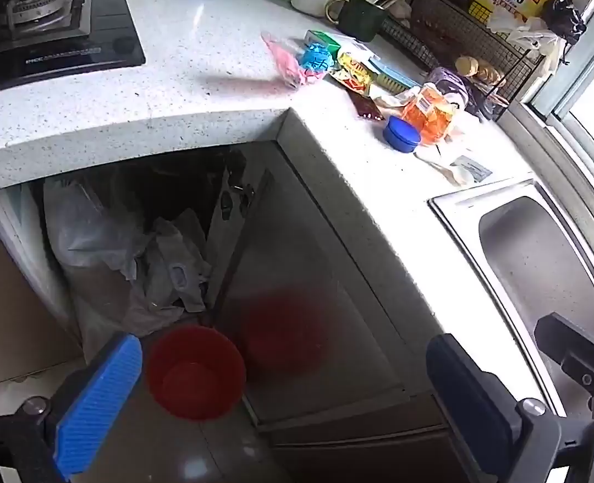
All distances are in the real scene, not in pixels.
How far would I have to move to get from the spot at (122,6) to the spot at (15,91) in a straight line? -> 24.5 centimeters
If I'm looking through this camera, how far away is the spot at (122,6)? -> 36.0 centimeters
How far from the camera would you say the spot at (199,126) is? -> 29.9 centimeters
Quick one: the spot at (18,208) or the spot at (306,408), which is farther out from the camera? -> the spot at (306,408)
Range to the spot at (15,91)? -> 22.0 centimeters
